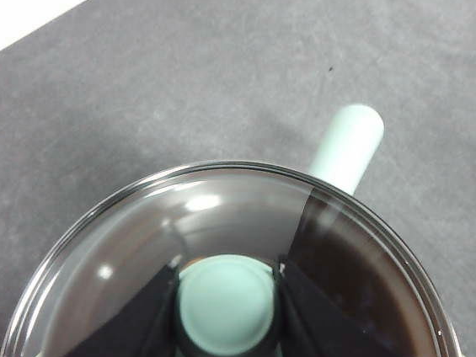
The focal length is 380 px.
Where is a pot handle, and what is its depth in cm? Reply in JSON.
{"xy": [350, 141], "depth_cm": 22.4}
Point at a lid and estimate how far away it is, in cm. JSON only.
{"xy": [259, 211], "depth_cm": 17.0}
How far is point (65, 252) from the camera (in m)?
0.148
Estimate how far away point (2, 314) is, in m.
0.286
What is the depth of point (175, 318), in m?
0.104
